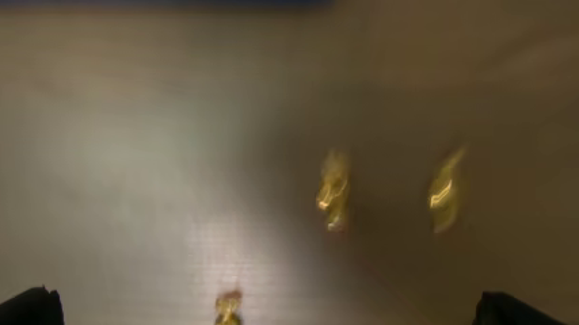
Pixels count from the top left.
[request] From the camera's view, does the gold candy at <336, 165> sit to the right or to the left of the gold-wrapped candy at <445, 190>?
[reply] left
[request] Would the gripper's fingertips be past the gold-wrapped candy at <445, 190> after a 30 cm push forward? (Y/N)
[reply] Y
